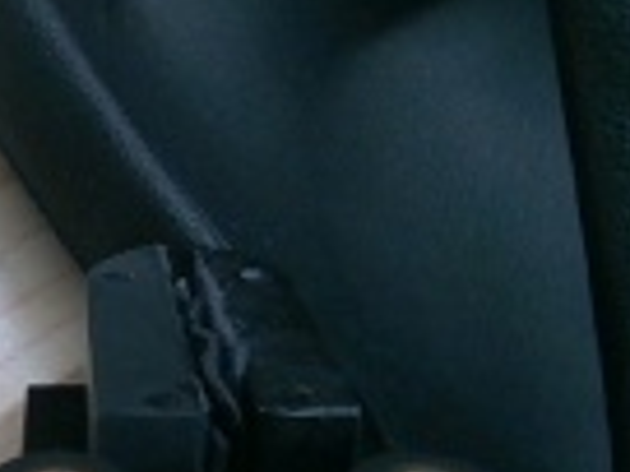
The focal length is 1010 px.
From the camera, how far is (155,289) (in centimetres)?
9.0

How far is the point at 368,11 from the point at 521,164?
0.028 m

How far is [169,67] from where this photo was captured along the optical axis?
108 millimetres

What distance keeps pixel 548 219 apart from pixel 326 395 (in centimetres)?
7.0

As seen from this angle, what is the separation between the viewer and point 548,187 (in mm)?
144

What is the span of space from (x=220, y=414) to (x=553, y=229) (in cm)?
7.2

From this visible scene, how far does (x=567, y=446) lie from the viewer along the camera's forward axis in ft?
0.417

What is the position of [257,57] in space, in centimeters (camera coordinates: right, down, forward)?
(-0.7, -2.0, 11.8)

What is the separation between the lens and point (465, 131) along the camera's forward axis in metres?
0.138

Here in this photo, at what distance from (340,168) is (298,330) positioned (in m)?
0.038

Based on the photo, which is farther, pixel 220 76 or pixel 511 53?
pixel 511 53

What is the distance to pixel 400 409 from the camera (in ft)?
0.372

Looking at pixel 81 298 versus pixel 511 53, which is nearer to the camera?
pixel 81 298

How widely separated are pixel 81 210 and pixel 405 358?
40 millimetres

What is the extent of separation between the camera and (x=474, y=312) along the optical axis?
127mm

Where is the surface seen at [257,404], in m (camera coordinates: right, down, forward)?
(-0.004, 0.013, 0.077)

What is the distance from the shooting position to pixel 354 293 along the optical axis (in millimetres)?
115

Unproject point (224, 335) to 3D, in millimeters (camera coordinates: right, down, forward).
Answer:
(-8, 8, 86)

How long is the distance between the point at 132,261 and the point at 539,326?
58mm

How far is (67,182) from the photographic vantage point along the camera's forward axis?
101mm
